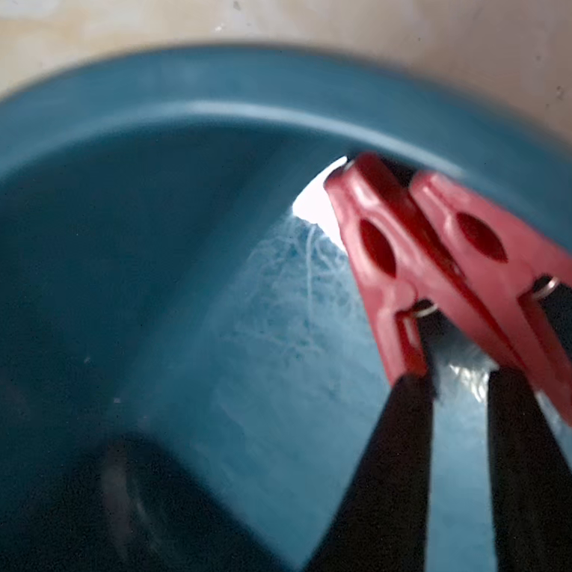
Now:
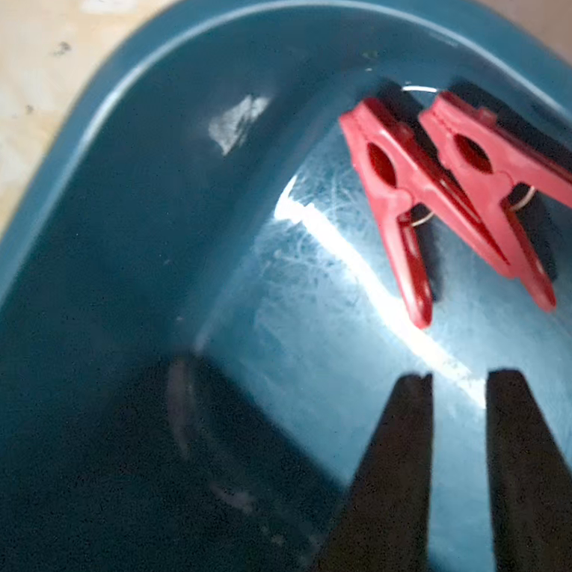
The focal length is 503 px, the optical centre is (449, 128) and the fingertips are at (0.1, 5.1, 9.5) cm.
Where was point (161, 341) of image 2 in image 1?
[95, 423]
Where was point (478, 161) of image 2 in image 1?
[491, 247]
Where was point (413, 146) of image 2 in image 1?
[417, 225]
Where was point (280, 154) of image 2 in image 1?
[247, 207]
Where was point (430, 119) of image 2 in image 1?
[427, 194]
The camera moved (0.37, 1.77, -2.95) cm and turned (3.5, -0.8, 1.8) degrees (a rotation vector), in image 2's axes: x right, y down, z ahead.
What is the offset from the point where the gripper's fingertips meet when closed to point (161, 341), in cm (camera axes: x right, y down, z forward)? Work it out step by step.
Same point in image 1: (95, 423)
Lens distortion: small
With the camera's turn undone = (95, 423) rotated by (-3.5, 0.8, -1.8) degrees = (102, 474)
Shift in y = 474 − 341 = 133 px
Pixels from centre = 474 − 128 = 346 px
Depth = (focal length × move down − pixels from centre × move ahead) / shift = (503 × 1.77 − 346 × (-2.95)) / 133 = (890.31 − (-1020.7)) / 133 = 1911.01 / 133 = 14.4 cm
Right of the camera ≈ -8.3 cm
Down from the camera ≈ 5.7 cm
Offset = (right, down, depth) − fingertips = (-8.3, 5.7, 14.4) − (0.1, 5.1, 9.5) = (-8.4, 0.6, 4.9) cm
If I closed now, would that point be between the fingertips? no
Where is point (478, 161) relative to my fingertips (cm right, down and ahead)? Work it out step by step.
Same point in image 1: (491, 247)
Lens distortion: small
With the camera's turn undone = (491, 247) rotated by (-3.5, 0.8, -1.8) degrees = (503, 279)
Shift in y = 279 − 161 = 118 px
Pixels from centre = 279 − 128 = 151 px
Depth = (focal length × move down − pixels from centre × move ahead) / shift = (503 × 1.77 − 151 × (-2.95)) / 118 = (890.31 − (-445.45)) / 118 = 1335.76 / 118 = 11.3 cm
Right of the camera = (x − centre x) × depth / focal length = (478 − 449) × 11.3 / 503 = 0.7 cm
Down from the camera = (y − centre y) × depth / focal length = (161 − 128) × 11.3 / 503 = 0.7 cm
Offset = (right, down, depth) − fingertips = (0.7, 0.7, 11.3) − (0.1, 5.1, 9.5) = (0.6, -4.4, 1.8) cm
If I closed now, would that point be between the fingertips? no
